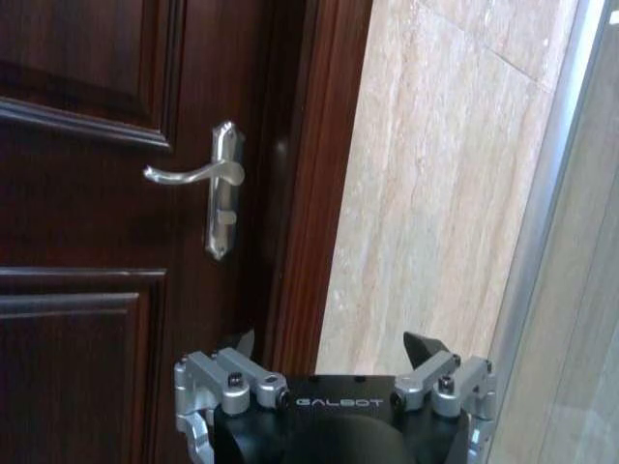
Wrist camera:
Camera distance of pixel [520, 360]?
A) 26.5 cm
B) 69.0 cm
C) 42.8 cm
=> B)
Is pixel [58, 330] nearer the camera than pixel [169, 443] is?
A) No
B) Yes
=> B)
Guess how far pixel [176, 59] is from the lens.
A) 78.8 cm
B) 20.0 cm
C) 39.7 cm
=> C)
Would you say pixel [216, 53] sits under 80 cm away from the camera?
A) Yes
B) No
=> A)
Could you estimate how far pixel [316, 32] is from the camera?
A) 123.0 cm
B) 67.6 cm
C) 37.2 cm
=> C)
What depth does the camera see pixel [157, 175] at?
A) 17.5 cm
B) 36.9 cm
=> B)
